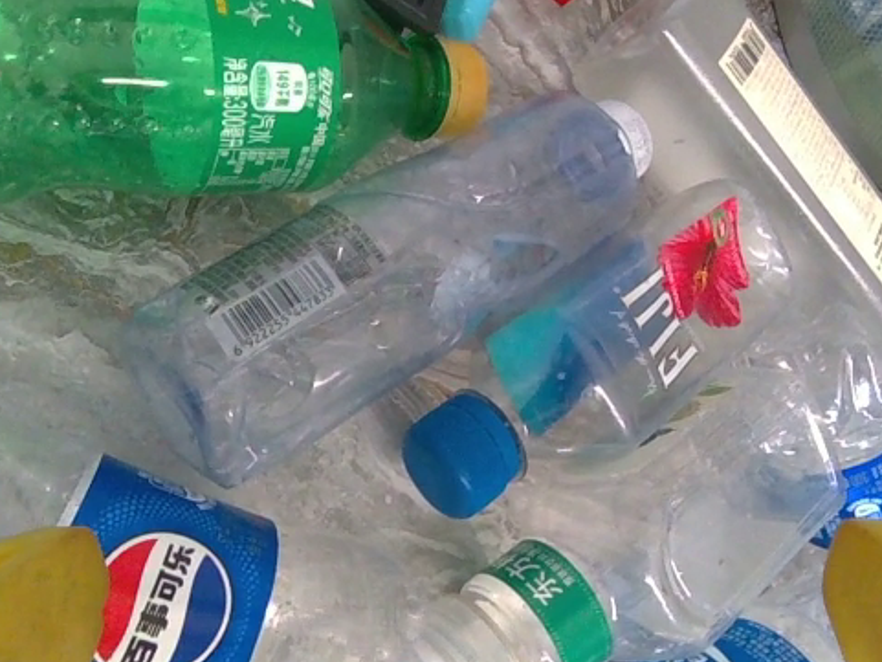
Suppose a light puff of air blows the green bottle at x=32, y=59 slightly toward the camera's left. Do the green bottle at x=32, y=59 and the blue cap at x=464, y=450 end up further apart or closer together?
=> further apart
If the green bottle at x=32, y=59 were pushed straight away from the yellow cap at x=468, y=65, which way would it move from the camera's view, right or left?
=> left
